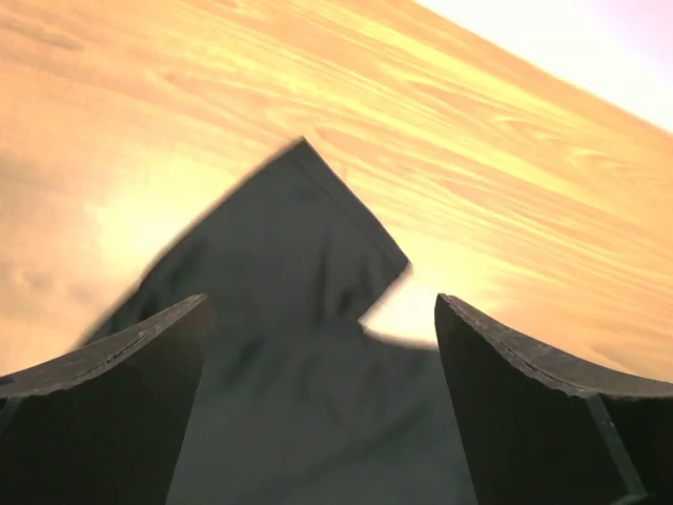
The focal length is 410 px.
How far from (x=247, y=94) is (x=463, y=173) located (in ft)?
0.63

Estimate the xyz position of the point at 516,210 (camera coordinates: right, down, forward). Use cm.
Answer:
(16.1, -4.3, 37.3)

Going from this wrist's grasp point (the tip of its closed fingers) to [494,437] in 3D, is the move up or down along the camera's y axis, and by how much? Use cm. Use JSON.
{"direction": "down", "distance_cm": 2.7}

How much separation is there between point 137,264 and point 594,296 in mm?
405

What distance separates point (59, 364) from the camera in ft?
0.28

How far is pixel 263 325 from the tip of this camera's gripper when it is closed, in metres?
0.18

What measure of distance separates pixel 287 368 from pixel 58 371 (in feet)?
0.82

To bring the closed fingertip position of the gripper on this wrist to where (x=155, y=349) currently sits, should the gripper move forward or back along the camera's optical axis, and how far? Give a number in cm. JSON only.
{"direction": "back", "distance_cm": 4.4}

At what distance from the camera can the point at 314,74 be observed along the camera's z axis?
328 mm

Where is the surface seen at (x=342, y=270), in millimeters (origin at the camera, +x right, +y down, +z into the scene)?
(2, 10, 332)

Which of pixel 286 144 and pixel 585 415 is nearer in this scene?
pixel 585 415

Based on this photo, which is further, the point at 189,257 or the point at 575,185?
the point at 575,185

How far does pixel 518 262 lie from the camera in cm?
37.3

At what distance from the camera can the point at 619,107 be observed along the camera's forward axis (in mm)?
403

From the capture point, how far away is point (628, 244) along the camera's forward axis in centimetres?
40.4

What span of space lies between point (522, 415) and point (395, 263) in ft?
0.86

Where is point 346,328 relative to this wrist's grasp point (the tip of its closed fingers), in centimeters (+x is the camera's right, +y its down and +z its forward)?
(1.2, 4.0, 18.3)

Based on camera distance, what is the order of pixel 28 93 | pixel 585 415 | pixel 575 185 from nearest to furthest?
pixel 585 415
pixel 28 93
pixel 575 185

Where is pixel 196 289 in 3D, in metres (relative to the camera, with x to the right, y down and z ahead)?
(-0.106, 0.023, 0.305)

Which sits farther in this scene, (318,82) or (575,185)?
(575,185)

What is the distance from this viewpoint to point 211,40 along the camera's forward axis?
1.013ft

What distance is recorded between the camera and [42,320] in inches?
11.02

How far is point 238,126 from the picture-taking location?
1.028 ft

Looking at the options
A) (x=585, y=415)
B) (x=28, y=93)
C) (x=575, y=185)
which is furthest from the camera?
(x=575, y=185)

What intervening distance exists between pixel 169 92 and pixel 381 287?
0.22 meters

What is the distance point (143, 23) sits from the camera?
11.70 inches

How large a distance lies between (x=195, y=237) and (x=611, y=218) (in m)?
0.39
